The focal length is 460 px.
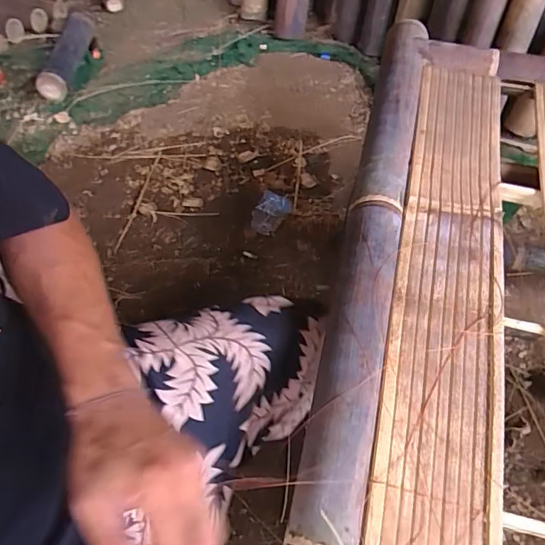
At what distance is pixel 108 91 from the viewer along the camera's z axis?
48.29 inches

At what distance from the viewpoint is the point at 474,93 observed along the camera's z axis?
0.775 m

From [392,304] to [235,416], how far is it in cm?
22.9

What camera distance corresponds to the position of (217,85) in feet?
4.158

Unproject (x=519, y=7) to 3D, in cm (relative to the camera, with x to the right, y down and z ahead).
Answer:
(52.8, -56.5, 102.5)

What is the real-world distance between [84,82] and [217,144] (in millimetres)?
445

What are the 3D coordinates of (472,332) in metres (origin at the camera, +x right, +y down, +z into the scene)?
(0.229, 0.069, 0.530)

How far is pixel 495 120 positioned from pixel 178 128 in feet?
2.431

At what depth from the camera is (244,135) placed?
3.818ft

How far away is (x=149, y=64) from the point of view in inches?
51.44

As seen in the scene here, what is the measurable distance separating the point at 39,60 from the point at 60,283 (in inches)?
46.30

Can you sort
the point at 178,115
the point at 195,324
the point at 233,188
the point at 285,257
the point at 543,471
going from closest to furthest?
the point at 195,324, the point at 543,471, the point at 285,257, the point at 233,188, the point at 178,115

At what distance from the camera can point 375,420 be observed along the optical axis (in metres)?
0.475

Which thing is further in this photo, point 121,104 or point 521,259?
point 121,104

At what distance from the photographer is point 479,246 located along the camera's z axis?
596 millimetres

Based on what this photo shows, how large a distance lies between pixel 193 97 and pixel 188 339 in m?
0.865

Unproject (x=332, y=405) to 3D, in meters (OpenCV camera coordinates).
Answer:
(0.062, 0.139, 0.475)

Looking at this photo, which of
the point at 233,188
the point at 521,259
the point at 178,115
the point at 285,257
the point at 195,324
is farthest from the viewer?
the point at 178,115

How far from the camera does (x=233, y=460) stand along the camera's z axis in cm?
52.0

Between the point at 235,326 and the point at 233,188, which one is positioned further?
the point at 233,188

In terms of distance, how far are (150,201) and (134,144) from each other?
183 millimetres

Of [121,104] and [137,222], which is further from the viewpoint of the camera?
[121,104]

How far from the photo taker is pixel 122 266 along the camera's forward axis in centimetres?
95.3
